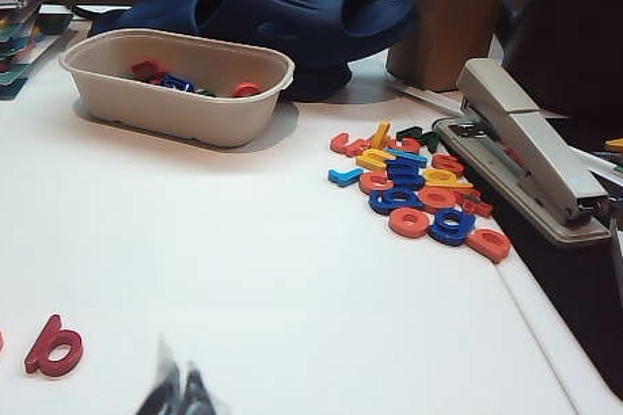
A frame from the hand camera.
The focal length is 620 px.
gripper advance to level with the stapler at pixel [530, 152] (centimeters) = 27.8
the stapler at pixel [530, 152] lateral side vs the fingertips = right
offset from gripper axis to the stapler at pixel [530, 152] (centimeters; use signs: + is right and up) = (19.0, -12.9)
